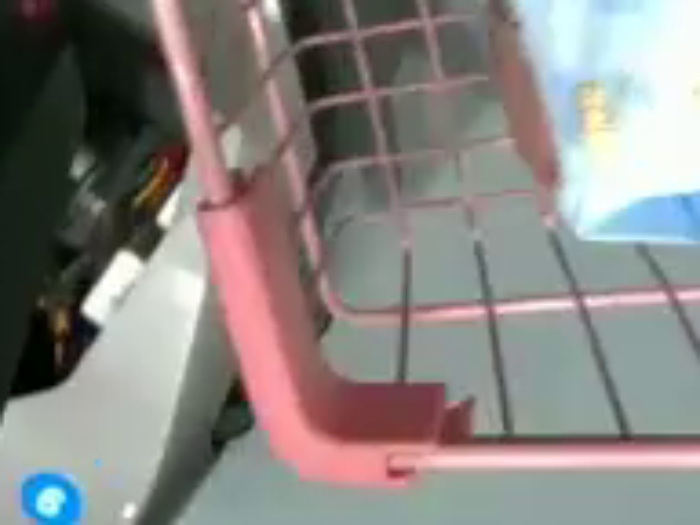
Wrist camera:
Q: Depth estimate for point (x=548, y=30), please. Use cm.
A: Roughly 27.1 cm.
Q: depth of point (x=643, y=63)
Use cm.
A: Roughly 27.0 cm.
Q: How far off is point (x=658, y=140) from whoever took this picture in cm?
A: Roughly 27.6 cm.
